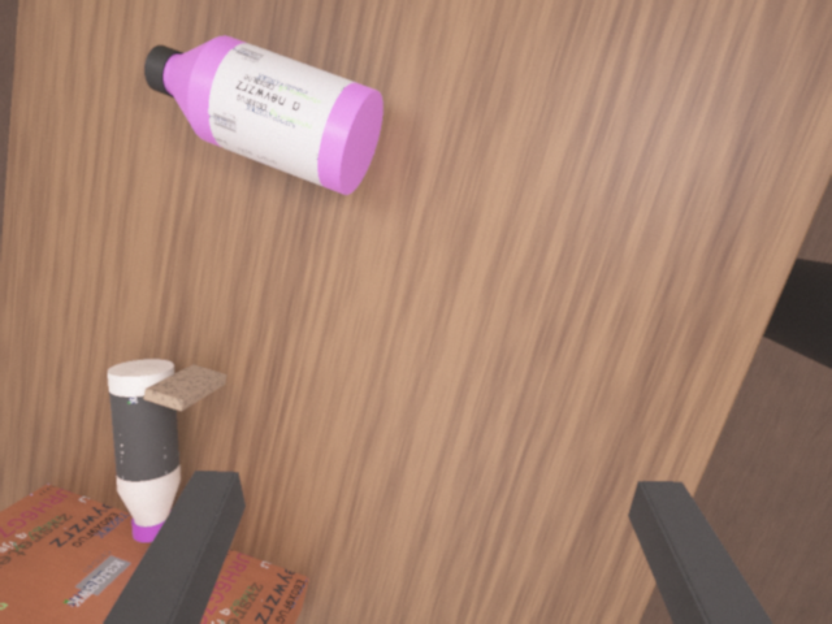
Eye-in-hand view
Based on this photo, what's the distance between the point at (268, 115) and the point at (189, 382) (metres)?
0.208 m.
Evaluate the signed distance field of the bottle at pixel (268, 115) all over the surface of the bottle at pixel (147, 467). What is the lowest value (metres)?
0.177 m.
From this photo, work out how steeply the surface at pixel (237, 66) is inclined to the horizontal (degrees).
28 degrees.
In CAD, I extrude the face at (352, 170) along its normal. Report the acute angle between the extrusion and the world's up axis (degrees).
90 degrees.
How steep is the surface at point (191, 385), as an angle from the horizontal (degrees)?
90 degrees.
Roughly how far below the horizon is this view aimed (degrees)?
76 degrees.
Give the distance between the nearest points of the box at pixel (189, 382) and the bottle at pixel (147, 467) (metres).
0.005 m.
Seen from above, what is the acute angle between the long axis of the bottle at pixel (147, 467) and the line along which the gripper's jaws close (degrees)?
89 degrees.
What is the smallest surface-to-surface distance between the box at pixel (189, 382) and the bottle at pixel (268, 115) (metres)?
0.172 m.
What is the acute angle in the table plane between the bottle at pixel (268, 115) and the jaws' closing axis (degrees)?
19 degrees.
